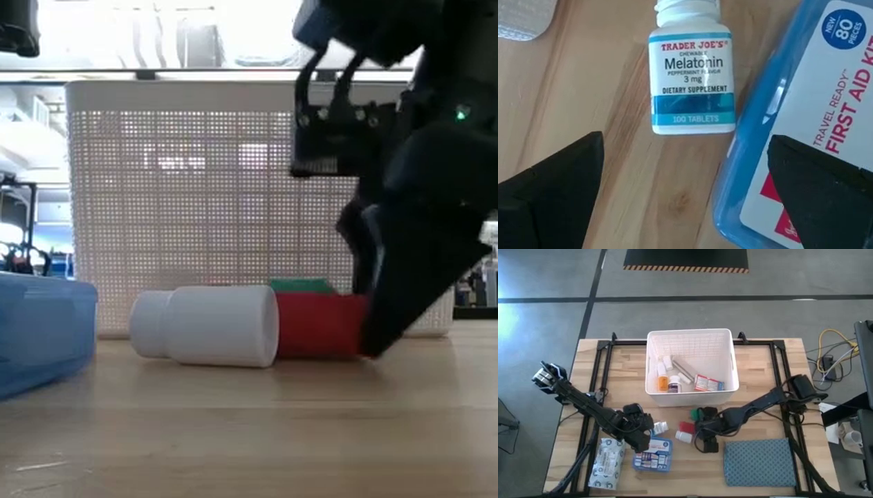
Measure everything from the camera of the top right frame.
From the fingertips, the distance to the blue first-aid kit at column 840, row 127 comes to 9 cm.
